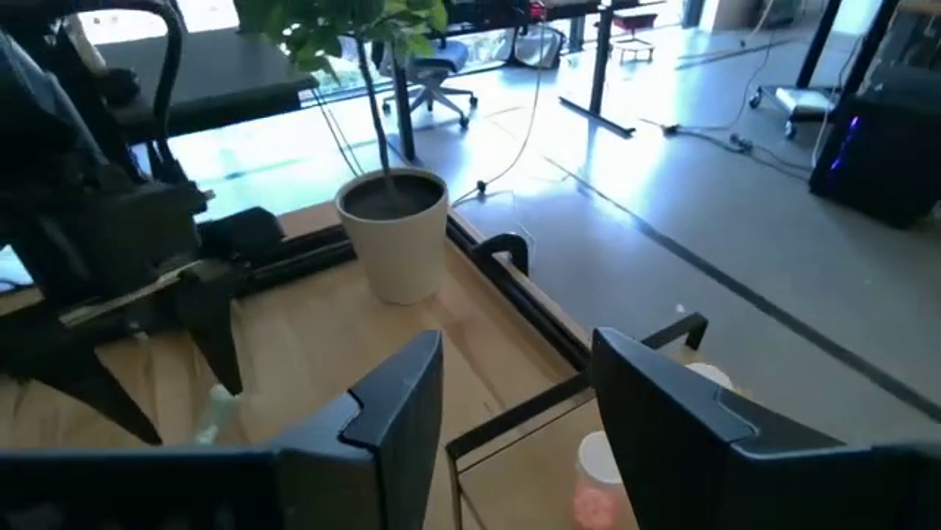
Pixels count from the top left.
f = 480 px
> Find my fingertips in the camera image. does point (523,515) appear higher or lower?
Lower
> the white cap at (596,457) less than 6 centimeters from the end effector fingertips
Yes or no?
No
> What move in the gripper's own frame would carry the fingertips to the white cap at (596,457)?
Right 4.4 centimeters / down 10.7 centimeters / forward 8.2 centimeters
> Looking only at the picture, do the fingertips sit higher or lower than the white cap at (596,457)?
Higher
